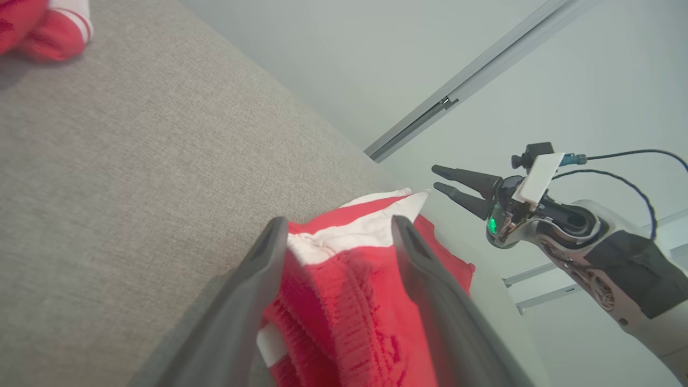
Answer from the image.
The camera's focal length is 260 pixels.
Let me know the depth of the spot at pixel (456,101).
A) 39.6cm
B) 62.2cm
B)
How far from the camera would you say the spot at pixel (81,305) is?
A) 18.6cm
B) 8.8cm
B)
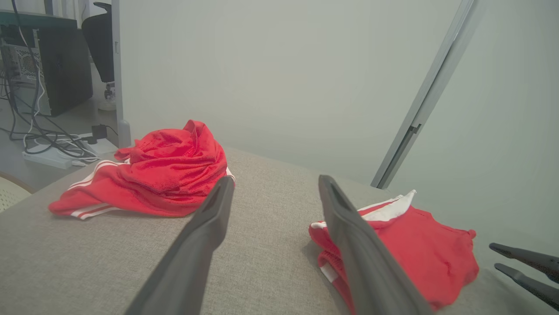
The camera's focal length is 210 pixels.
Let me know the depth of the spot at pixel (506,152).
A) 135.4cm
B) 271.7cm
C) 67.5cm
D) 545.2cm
C)
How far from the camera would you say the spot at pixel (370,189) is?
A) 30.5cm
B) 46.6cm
B)
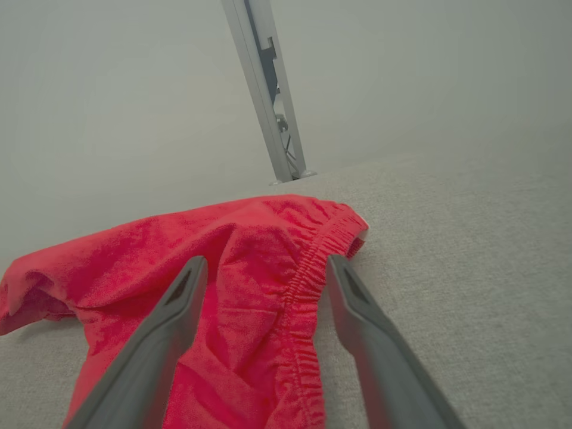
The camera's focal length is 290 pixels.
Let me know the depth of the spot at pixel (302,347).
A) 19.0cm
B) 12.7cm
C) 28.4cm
B)
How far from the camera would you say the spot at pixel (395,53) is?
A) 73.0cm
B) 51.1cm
B)
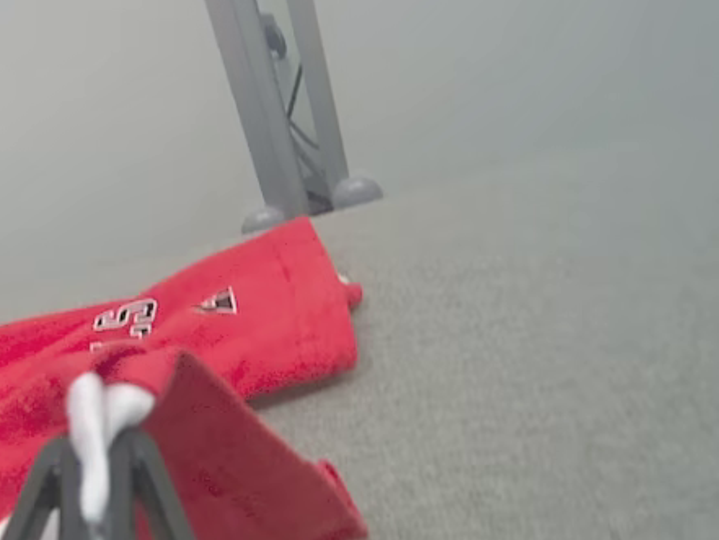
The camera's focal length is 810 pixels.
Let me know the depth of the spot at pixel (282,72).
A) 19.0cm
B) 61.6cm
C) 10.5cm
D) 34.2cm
B)
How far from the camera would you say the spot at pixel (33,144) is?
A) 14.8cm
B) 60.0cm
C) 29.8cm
B)
